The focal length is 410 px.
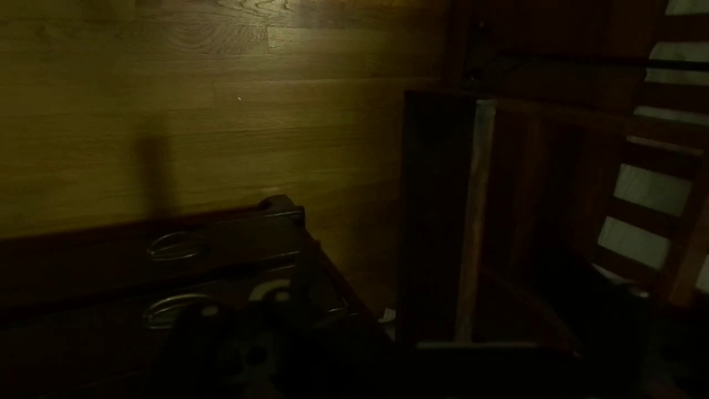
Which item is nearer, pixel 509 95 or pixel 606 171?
pixel 606 171

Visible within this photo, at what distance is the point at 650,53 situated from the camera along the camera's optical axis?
65.3 cm

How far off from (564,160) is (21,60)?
104.1cm

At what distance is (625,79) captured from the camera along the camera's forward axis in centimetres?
68.7

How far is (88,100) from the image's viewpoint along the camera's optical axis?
0.82 metres

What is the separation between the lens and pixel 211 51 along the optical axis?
0.89 m

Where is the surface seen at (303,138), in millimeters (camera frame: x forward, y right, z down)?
(1042, -136, -163)

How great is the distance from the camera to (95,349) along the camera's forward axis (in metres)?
0.52

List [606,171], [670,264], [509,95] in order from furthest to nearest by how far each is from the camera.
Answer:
[509,95] → [606,171] → [670,264]

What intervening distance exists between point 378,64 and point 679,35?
62.7 cm

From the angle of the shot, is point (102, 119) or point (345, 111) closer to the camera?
point (102, 119)

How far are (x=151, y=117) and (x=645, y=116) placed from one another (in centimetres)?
93.5

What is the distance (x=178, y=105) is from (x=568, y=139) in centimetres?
80.6

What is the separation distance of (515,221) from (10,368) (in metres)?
0.83

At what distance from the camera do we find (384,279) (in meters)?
1.31

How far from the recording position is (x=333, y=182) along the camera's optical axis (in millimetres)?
1118

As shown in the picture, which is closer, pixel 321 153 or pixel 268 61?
pixel 268 61

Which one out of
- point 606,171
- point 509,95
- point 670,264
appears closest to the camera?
point 670,264

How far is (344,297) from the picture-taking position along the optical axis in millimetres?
635

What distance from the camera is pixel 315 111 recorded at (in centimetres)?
103.1

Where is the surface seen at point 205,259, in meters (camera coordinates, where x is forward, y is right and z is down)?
(0.713, -0.265, 0.101)

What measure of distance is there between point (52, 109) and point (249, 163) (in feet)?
1.31

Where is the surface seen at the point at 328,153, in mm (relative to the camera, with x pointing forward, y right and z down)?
(1082, -75, -129)
